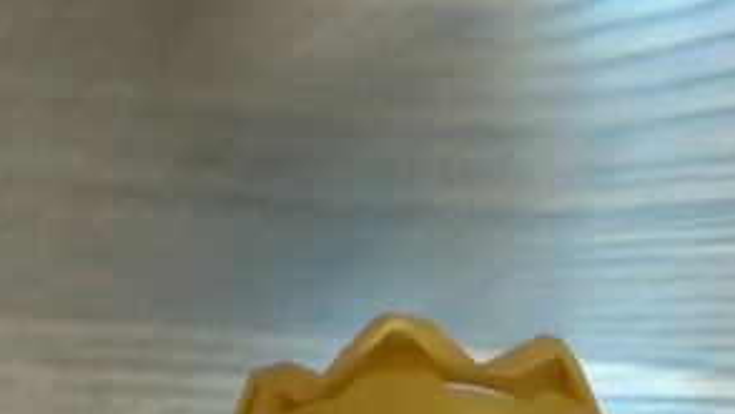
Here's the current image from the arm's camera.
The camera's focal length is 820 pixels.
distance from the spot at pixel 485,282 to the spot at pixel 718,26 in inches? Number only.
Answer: 3.3
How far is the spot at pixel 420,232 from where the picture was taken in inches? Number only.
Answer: 8.0
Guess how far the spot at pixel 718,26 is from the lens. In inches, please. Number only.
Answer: 6.9
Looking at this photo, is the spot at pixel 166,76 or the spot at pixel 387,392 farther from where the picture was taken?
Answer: spot at pixel 166,76
